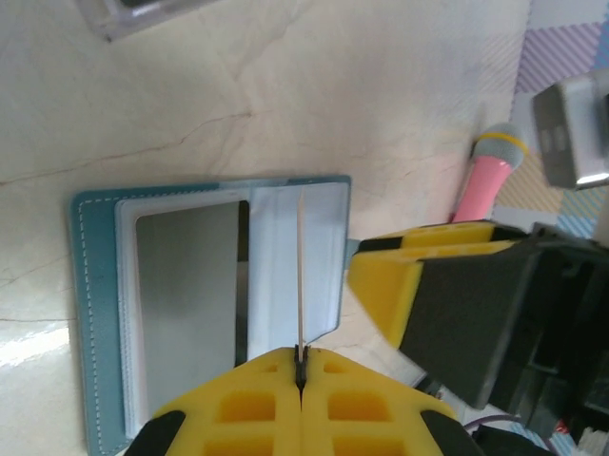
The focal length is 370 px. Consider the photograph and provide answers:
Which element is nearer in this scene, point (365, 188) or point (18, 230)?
point (18, 230)

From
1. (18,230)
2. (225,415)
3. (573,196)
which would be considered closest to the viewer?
(225,415)

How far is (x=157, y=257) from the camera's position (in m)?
0.137

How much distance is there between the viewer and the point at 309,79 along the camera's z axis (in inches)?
7.59

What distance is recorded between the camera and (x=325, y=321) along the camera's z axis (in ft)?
0.776

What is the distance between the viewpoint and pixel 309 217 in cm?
21.1

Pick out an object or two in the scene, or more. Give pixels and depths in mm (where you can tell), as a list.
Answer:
- open blue-grey wallet (190, 285): 151 mm
- tan credit card (301, 266)

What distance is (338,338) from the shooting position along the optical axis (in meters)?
0.273

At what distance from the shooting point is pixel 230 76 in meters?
0.156

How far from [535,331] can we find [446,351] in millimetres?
30

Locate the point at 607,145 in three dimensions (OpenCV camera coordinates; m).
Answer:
(0.106, -0.029, 0.128)

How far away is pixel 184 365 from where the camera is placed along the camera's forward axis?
6.15 inches

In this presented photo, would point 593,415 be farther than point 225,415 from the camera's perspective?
Yes

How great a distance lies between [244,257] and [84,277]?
0.219 ft

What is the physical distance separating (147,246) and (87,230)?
0.068ft

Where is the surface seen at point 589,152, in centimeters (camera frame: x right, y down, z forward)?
(10.4, -2.8, 13.3)

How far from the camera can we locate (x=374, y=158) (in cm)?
25.9

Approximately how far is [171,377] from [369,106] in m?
0.193
